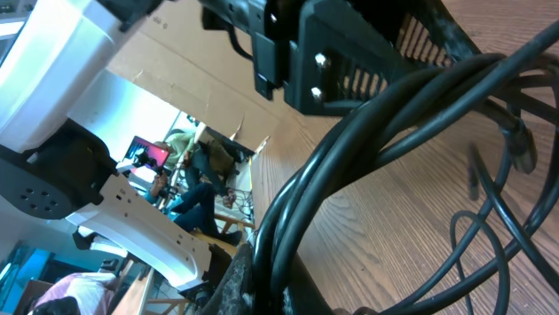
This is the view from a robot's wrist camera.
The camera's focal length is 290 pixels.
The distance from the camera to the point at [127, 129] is 4.242 metres.
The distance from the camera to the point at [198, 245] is 0.436 metres.
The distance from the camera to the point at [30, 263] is 3.253 metres.
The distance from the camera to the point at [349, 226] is 0.450 metres.
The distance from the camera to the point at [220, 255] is 0.465 metres.
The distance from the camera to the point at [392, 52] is 0.128 metres.
